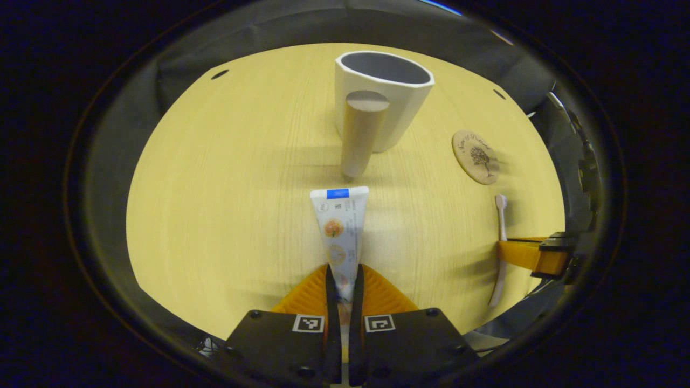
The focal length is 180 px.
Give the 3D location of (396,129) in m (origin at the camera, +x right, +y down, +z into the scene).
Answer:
(0.053, -0.080, 0.158)

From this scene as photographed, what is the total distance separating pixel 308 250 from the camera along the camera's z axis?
16.9 cm

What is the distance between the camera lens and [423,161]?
0.20 metres

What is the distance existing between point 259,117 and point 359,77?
7.56 inches

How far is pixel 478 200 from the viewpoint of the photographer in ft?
0.62

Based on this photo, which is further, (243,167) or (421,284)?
(243,167)

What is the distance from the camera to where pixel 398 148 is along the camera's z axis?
0.21m

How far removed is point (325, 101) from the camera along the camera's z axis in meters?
0.23

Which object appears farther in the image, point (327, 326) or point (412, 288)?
point (412, 288)

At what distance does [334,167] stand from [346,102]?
4.67 inches

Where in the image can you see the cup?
(385,95)

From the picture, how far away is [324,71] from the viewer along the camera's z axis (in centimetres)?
26.5

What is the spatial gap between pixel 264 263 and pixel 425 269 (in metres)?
0.18

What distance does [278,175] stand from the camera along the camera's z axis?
192mm

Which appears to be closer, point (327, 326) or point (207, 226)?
point (327, 326)

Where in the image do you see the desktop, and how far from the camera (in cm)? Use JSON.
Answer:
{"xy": [226, 204], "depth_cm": 17.8}

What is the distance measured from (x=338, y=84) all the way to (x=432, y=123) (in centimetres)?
17.8

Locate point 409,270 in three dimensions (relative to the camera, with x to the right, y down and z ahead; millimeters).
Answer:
(71, 91, 164)

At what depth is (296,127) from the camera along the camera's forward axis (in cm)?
21.4
